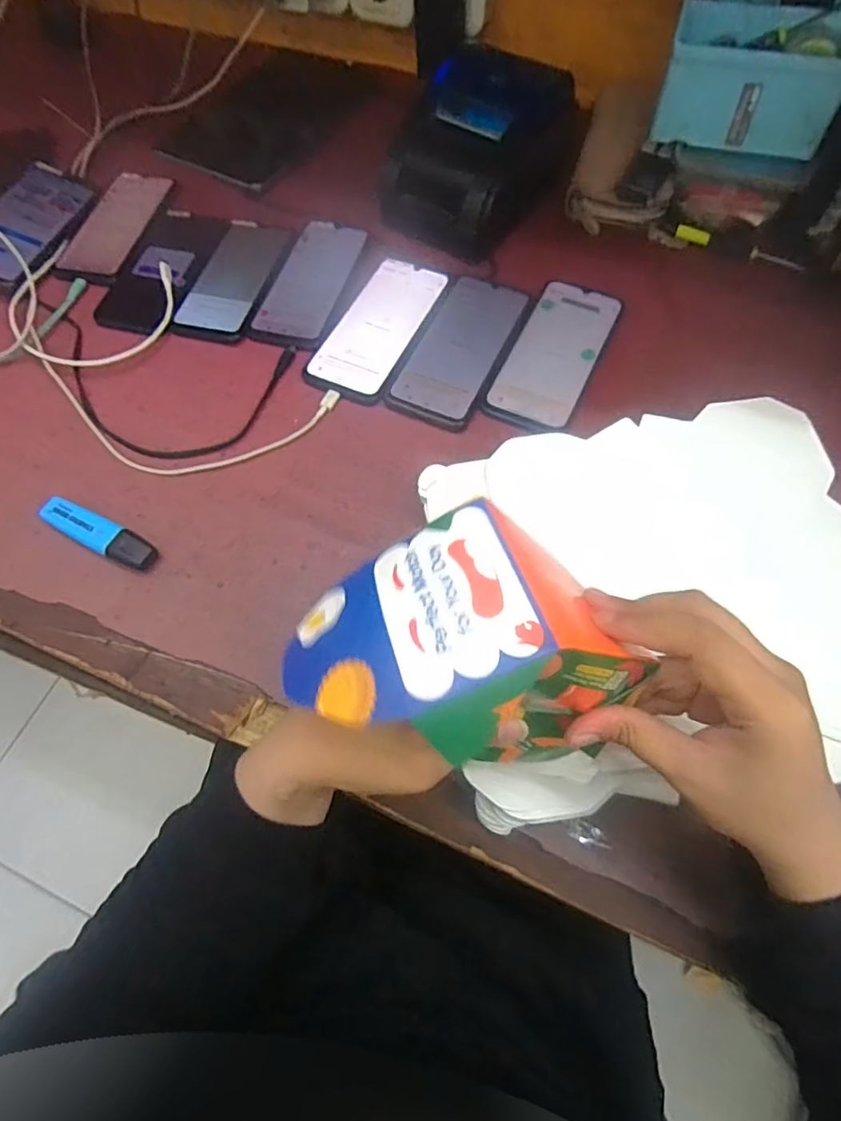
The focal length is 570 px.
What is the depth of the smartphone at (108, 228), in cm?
61.6
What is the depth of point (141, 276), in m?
0.576
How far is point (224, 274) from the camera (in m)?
0.570
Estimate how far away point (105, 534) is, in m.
0.445
